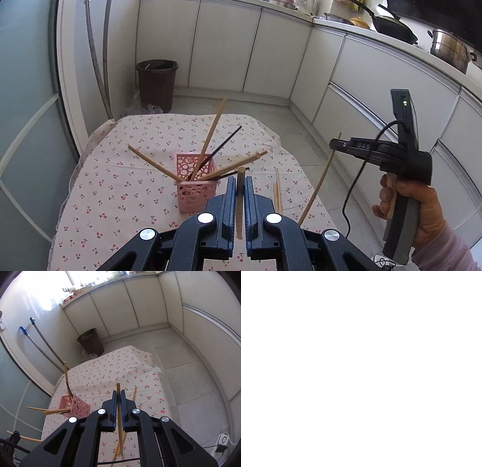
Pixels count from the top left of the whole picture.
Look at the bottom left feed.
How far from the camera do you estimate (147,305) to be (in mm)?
843

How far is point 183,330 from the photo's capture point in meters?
0.680

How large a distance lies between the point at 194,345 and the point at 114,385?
73.9cm

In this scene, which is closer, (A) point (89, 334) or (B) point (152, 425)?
(B) point (152, 425)

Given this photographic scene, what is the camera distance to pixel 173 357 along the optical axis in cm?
68.5

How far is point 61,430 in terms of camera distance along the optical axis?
0.164ft

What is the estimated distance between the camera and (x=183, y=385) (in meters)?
0.507

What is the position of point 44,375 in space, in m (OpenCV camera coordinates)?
(-0.595, 0.038, 0.562)

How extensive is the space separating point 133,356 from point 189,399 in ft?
1.423

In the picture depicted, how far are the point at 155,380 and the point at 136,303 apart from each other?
94.8 centimetres

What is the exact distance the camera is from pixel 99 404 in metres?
0.338

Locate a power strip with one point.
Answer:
(221,444)

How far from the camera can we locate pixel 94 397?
37.0 centimetres

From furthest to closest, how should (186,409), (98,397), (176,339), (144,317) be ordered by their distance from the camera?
1. (144,317)
2. (176,339)
3. (186,409)
4. (98,397)

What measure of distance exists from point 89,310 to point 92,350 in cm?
51.0

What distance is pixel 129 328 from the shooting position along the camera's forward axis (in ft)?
3.574

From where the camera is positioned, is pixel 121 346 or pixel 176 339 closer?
pixel 176 339

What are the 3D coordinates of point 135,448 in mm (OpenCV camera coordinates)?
(49, 218, 191)
